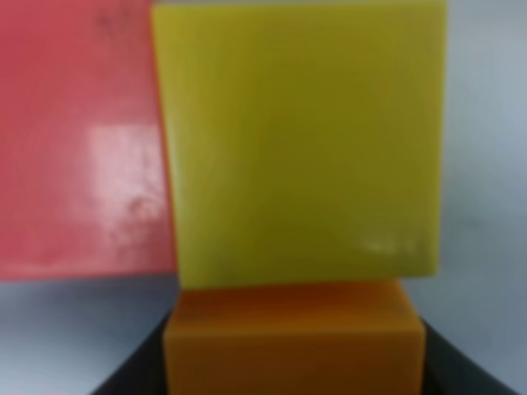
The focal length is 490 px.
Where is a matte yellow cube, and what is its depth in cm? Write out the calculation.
Position in the image: (302, 107)
Edge pixels: (167, 146), (440, 140)
Apparent size = √((440 − 167)² + (146 − 140)²) = 273 px
Actual size ≈ 4.2 cm
Distance = focal length × actual size ÷ apparent size = 490 × 4.2 ÷ 273 = 7.5 cm
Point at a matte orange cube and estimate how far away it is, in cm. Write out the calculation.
Position in the image: (326, 339)
Edge pixels: (164, 337), (423, 337)
Apparent size = 423 − 164 = 259 px
Actual size ≈ 4.4 cm
Distance = focal length × actual size ÷ apparent size = 490 × 4.4 ÷ 259 = 8.3 cm
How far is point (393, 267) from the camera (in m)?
0.080
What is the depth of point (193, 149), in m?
0.076
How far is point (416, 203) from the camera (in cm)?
7.8
